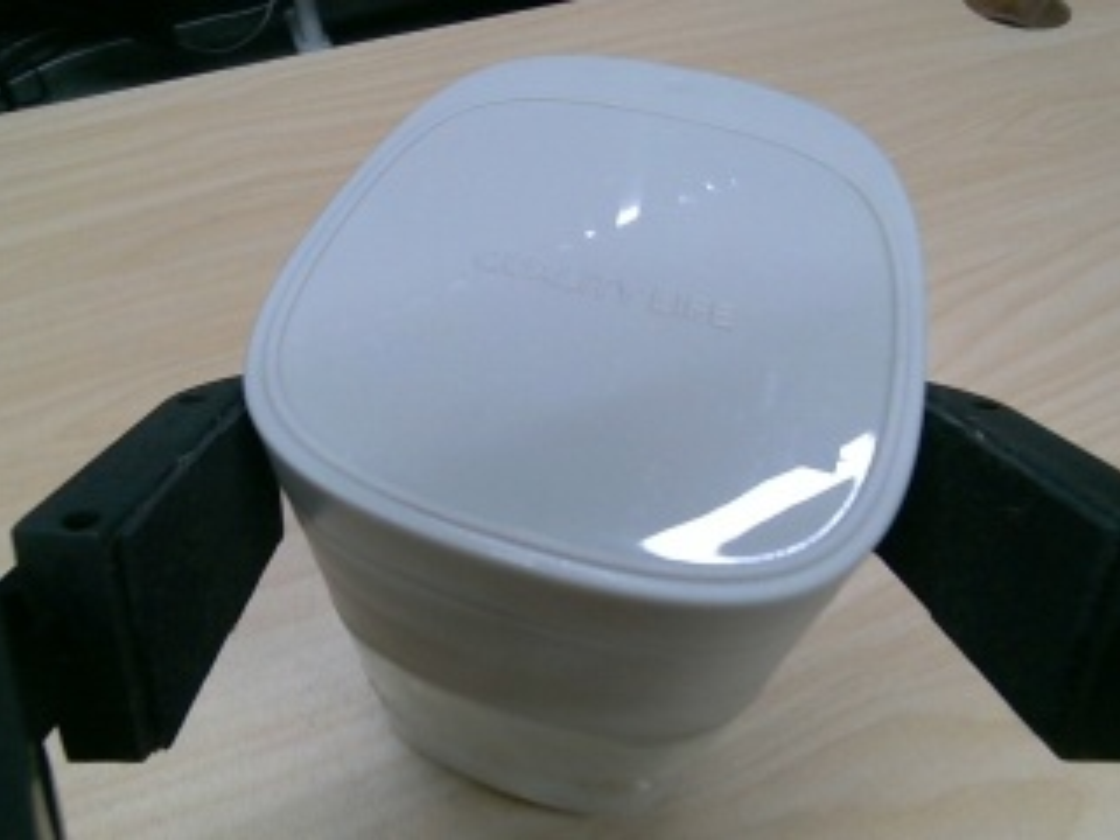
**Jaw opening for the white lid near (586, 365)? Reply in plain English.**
That'd be about 7.2cm.

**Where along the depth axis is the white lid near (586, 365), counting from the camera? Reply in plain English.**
Its depth is about 8.2cm.

